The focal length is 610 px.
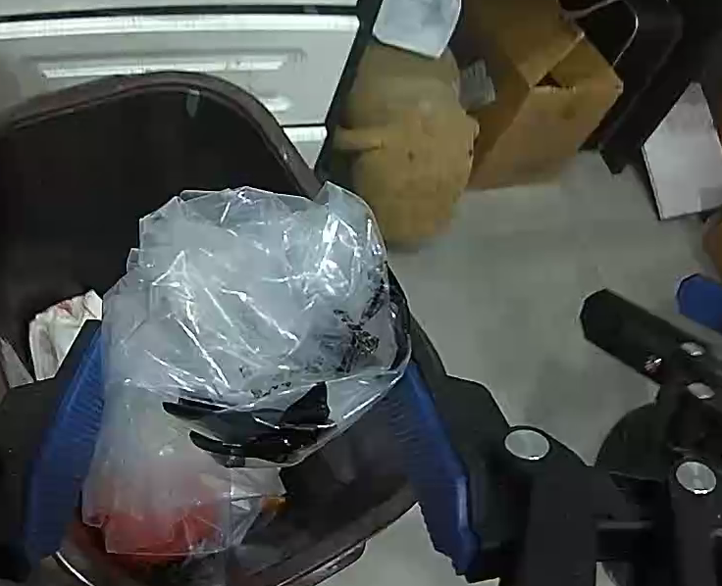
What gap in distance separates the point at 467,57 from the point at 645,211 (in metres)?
0.588

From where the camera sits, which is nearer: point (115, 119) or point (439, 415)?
point (439, 415)

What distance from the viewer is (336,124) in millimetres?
796

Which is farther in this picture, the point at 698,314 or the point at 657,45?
the point at 657,45

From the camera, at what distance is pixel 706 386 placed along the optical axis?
0.440 ft

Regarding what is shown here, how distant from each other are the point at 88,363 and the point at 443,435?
60 millimetres

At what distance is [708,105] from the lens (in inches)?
55.01

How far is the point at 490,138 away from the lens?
1.002 m

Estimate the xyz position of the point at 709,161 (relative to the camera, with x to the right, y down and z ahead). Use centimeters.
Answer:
(91.0, -28.2, 133.7)

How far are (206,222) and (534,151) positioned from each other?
1.039 m

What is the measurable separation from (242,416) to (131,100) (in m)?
0.308

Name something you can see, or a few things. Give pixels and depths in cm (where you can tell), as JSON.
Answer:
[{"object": "crumpled clear plastic bag", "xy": [247, 304]}, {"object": "dark trash bin", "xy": [12, 147], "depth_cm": 30.8}]

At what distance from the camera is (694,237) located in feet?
4.189

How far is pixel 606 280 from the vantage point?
3.682ft

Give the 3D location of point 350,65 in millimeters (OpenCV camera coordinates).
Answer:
(-8, -277, 701)

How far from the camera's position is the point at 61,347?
1.453 ft

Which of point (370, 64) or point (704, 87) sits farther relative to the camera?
point (704, 87)

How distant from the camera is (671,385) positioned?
0.143 metres
